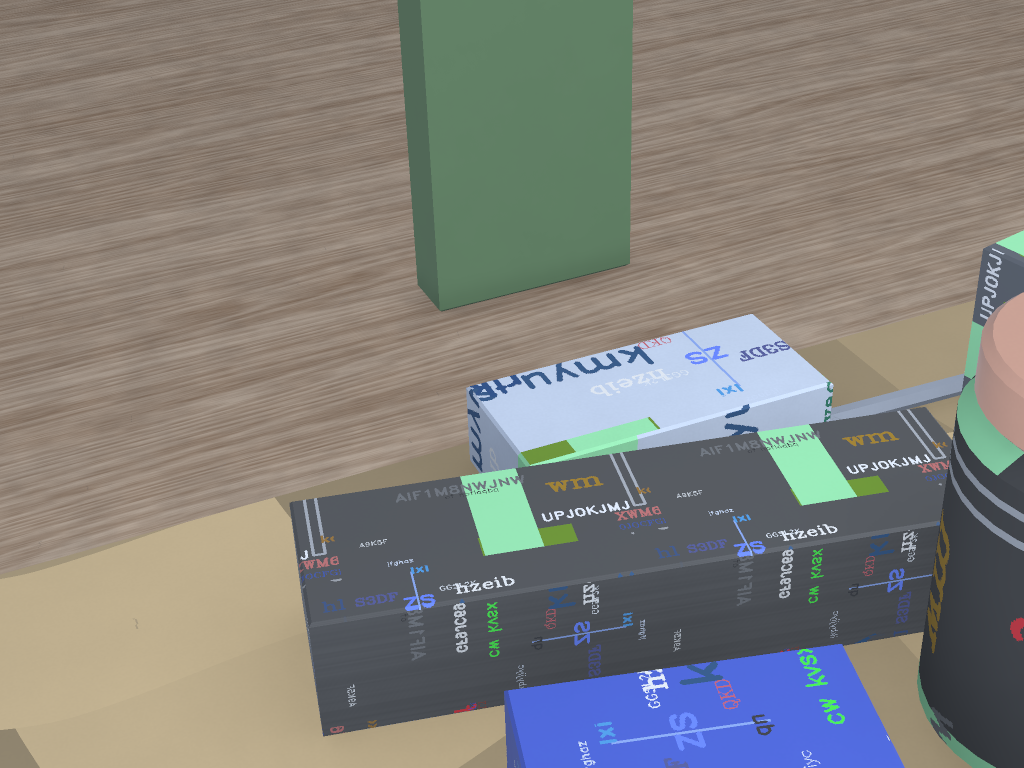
how far away is the box @ (646,397) from the camera in this shot
Measure in feet. Format: JSON
Answer: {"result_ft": 1.4}
Tell me the distance from the viewpoint to point (880,43). Measure in feet. Format: JSON
Answer: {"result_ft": 8.5}
the depth at point (253,218) in feet? Format: JSON
Answer: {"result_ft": 6.9}
